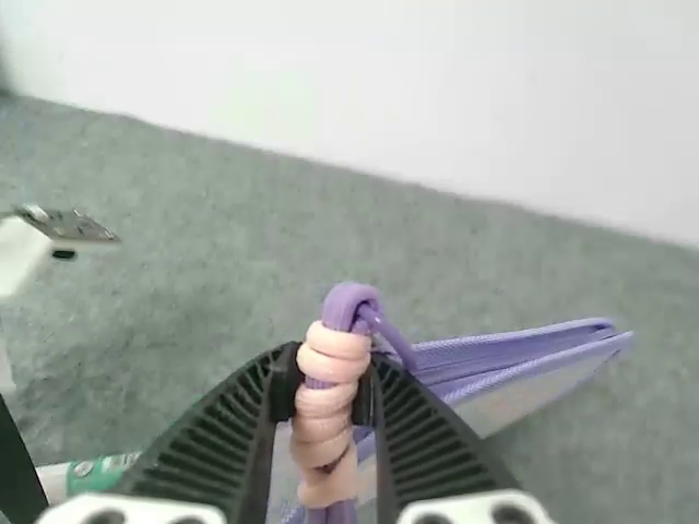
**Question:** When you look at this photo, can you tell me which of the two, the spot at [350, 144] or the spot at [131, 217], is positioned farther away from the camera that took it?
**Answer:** spot at [350, 144]

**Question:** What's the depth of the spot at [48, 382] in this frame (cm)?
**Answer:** 31.0

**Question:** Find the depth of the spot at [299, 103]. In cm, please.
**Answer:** 48.3

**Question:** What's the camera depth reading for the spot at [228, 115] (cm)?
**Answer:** 50.6

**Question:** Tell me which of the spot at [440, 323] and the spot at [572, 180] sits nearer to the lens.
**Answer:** spot at [440, 323]

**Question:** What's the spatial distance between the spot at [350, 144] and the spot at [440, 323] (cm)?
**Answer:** 21.7

